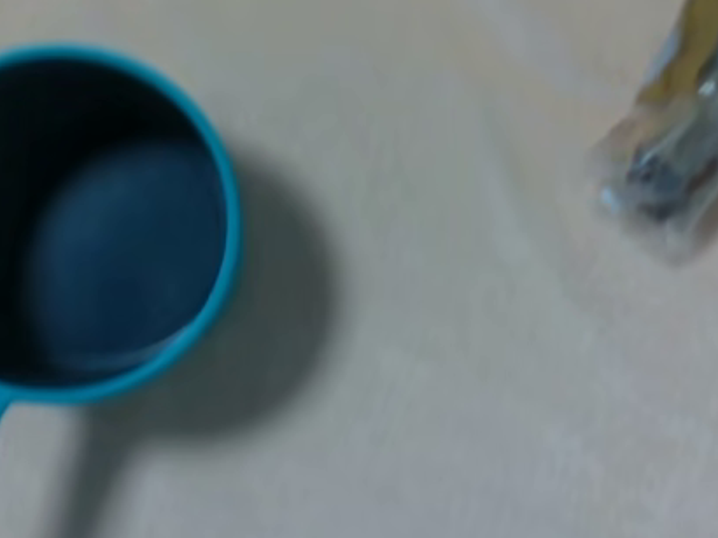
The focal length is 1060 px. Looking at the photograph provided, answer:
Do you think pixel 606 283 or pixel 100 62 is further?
pixel 606 283

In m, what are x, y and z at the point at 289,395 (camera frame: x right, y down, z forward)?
(-0.025, 0.046, 0.387)

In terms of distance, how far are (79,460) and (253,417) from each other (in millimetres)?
63

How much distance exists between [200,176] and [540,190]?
0.12m

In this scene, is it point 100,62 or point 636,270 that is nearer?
point 100,62

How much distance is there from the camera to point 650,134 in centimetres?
36.4

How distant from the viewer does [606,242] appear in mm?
394

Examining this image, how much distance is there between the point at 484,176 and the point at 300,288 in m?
0.08

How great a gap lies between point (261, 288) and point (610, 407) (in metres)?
0.13

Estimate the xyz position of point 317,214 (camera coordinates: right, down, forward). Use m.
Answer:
(-0.015, -0.020, 0.390)

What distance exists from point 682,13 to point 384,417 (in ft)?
0.59

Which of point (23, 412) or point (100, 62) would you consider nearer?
point (100, 62)

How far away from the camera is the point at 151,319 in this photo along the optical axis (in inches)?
15.19

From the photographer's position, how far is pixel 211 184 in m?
0.39

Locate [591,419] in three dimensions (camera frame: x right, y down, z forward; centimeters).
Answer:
(8.3, 5.4, 39.1)

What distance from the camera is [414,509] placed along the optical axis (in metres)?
0.39

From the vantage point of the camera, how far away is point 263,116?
391 mm

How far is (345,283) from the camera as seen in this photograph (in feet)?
1.28

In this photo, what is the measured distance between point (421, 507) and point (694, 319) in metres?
0.12

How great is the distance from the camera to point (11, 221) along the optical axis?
0.39 metres

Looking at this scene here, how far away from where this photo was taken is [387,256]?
1.282 feet
